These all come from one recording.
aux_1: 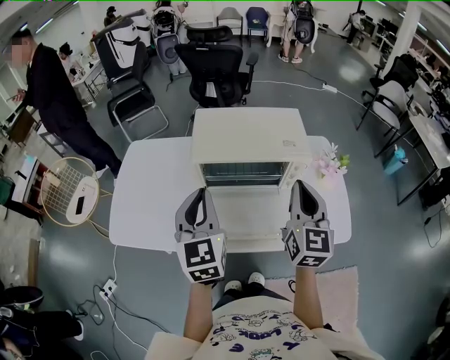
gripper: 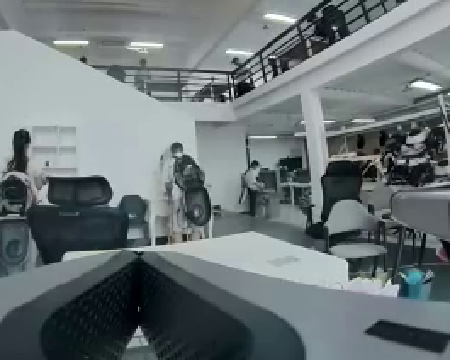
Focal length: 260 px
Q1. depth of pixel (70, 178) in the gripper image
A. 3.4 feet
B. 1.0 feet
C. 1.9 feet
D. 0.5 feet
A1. A

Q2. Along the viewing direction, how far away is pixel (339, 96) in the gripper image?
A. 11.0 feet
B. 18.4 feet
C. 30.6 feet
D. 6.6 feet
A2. B

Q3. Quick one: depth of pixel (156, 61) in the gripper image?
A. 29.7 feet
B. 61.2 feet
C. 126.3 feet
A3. A

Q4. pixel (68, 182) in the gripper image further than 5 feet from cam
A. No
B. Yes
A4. A

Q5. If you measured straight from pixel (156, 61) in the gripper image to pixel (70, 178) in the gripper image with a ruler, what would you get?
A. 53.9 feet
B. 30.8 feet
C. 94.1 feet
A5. B

